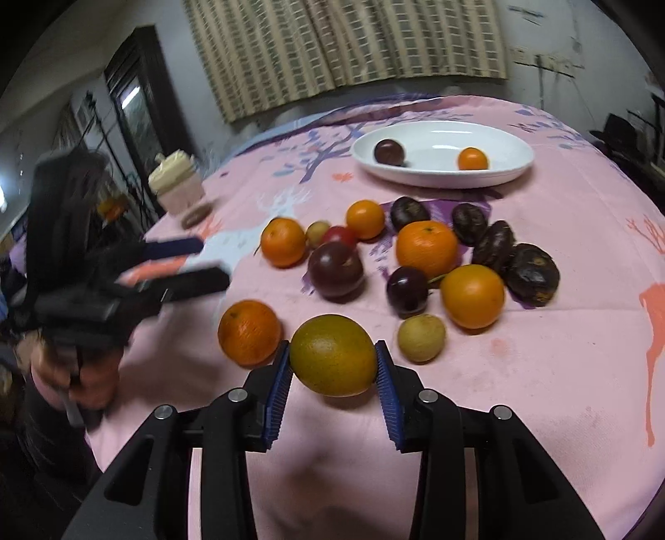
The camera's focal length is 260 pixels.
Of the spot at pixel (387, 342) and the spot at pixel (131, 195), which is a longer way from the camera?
The spot at pixel (131, 195) is deeper.
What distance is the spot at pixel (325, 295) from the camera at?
It's about 17.7 cm away.
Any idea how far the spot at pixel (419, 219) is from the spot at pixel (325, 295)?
It's about 10.1 cm.
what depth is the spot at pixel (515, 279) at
Its depth is about 13.5 cm.
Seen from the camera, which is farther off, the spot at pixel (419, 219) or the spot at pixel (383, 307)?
The spot at pixel (419, 219) lies farther out.
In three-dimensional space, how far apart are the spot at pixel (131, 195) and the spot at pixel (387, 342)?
252.3 cm
